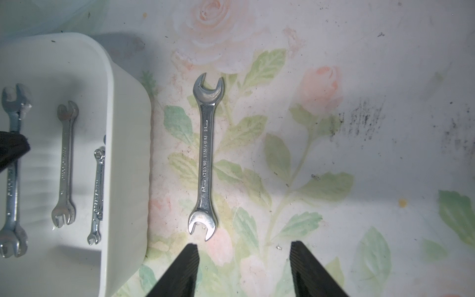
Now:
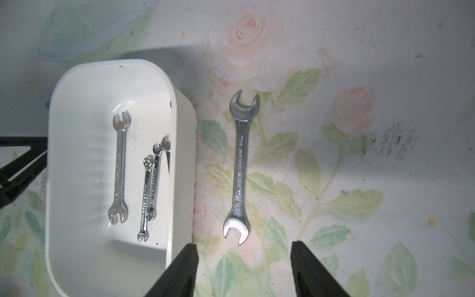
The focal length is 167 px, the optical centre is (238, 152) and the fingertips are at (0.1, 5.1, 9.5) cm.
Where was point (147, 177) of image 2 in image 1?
[99, 171]
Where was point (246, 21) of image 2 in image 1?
[210, 1]
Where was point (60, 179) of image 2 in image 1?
out of view
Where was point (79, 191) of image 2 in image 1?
[20, 190]
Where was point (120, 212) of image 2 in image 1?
[65, 213]
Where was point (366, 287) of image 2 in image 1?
[341, 278]
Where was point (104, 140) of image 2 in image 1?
[48, 132]
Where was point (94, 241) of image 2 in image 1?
[35, 247]
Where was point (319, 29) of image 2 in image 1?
[284, 9]
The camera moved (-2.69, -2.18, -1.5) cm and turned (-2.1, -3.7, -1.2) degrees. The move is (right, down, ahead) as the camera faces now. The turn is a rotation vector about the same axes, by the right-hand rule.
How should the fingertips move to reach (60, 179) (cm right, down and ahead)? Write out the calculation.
Same point in image 1: out of view, so can't triangulate
Depth by eye ~ 19.6 cm
Right of the camera ~ -21.0 cm
Down from the camera ~ 3.0 cm
Offset = (right, down, depth) - fingertips = (-21.0, 3.0, 19.6) - (0.1, 5.1, 9.5) = (-21.1, -2.1, 10.1) cm
Between the fingers? no
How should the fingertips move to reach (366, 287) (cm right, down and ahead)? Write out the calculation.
Same point in image 1: (341, 278)
Lens distortion: small
With the camera's turn undone = (341, 278) rotated by (2.1, 3.7, 1.2) degrees = (351, 276)
Parallax in x = 351 - 366 = -15 px
Pixels from centre = 351 - 238 = 113 px
Depth = (focal length * move right - pixels from centre * move ahead) / parallax = (167 * (-2.69) - 113 * (-1.5)) / (-15) = (-449.23 - (-169.5)) / (-15) = -279.73 / (-15) = 18.6 cm
Right of the camera ~ 14.3 cm
Down from the camera ~ 14.1 cm
Offset = (right, down, depth) - fingertips = (14.3, 14.1, 18.6) - (0.1, 5.1, 9.5) = (14.2, 9.0, 9.1) cm
Between the fingers? no
